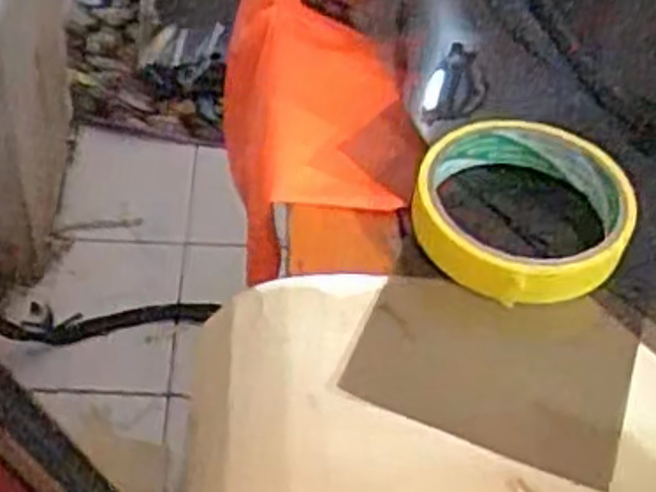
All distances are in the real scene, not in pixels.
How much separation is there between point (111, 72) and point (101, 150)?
174 mm

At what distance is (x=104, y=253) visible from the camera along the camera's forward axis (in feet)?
5.309

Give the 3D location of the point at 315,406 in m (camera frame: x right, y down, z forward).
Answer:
(-0.005, 0.060, 0.363)

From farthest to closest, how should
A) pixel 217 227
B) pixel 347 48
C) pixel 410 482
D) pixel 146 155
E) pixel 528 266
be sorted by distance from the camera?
pixel 146 155
pixel 217 227
pixel 347 48
pixel 528 266
pixel 410 482

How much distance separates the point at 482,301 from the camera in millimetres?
406

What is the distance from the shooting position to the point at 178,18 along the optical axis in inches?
83.94

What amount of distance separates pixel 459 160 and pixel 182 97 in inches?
58.78

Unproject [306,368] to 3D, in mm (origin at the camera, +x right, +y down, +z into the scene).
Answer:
(-8, 47, 376)

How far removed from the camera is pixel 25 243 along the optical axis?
1.583m

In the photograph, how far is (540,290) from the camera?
404 mm

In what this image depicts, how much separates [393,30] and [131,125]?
1.390 meters

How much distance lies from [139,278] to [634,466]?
1.336 metres

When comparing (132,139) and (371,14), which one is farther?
(132,139)

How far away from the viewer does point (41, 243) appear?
1.588 metres

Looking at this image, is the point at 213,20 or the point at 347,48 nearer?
the point at 347,48

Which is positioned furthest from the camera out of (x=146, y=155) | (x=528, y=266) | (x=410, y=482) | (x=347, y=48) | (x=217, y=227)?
(x=146, y=155)

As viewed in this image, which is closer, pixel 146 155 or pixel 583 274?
pixel 583 274

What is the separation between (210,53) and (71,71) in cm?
28.0

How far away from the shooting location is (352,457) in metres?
0.349

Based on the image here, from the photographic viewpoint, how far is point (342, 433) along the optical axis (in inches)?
14.03

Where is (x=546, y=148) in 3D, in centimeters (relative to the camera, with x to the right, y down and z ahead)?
(9.6, -4.3, 45.0)

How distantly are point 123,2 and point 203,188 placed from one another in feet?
2.408

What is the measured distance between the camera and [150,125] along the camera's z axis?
186.2 centimetres
